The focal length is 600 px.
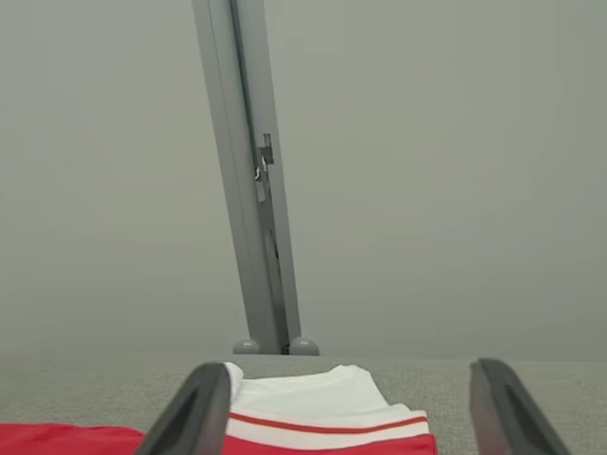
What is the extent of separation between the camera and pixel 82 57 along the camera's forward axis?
715 mm

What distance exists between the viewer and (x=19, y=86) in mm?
746

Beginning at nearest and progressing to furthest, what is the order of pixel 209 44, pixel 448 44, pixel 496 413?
1. pixel 496 413
2. pixel 448 44
3. pixel 209 44

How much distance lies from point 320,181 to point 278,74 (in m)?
0.120

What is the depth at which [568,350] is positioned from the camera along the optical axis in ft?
2.172

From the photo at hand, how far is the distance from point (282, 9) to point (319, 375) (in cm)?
40.4

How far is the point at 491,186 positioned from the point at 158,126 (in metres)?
0.377

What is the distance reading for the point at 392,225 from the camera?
2.239ft

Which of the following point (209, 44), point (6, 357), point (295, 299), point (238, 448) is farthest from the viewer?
point (295, 299)

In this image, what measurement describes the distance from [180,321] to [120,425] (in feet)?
1.407

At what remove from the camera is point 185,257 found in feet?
2.490

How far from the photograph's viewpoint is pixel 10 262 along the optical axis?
830 millimetres

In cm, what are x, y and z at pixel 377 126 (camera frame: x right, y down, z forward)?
(7.9, -10.6, 65.6)

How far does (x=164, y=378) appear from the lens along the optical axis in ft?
1.435

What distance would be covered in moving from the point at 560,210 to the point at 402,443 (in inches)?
16.38

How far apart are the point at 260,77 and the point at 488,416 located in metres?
0.621

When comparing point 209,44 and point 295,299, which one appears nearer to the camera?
point 209,44

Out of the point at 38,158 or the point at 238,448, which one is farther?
the point at 38,158

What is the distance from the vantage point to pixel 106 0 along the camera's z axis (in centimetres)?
68.8

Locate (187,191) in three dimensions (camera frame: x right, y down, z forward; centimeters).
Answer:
(-13.5, -4.0, 72.9)

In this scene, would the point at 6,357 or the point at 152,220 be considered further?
the point at 152,220

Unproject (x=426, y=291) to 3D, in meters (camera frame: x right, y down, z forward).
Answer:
(0.145, 0.075, 0.694)

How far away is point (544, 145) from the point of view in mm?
611
